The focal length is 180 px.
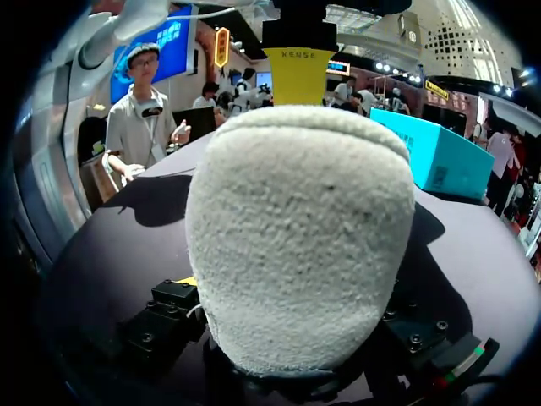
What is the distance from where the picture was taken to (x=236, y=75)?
3.81 m

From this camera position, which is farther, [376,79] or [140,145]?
[376,79]

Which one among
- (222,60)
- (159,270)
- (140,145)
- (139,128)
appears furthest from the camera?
(222,60)

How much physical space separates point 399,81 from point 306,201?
6467mm

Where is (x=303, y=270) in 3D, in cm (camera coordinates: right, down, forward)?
(0.5, 1.6, 4.3)

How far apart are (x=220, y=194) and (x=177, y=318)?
2.17 inches

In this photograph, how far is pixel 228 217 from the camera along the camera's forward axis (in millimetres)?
45

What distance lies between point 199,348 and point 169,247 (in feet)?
0.36

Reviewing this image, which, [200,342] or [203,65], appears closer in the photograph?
[200,342]

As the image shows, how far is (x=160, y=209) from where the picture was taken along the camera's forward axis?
21.2 centimetres

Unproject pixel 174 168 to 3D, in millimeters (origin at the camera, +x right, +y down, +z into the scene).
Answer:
(-245, -89, 345)

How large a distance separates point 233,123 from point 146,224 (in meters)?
0.22

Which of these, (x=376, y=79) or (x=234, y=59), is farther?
(x=376, y=79)

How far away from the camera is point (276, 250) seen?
4.3cm

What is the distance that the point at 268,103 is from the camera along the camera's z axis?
2.61m

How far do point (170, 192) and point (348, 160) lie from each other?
294 mm

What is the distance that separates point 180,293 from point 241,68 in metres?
5.75

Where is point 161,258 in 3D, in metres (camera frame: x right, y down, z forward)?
(-0.120, 0.050, 0.142)

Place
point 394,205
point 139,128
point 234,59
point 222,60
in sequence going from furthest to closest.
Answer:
1. point 234,59
2. point 222,60
3. point 139,128
4. point 394,205

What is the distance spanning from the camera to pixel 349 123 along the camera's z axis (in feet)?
0.13

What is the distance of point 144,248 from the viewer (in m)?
0.15

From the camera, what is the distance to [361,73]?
13.825 ft

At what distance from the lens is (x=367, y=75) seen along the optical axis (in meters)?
4.17
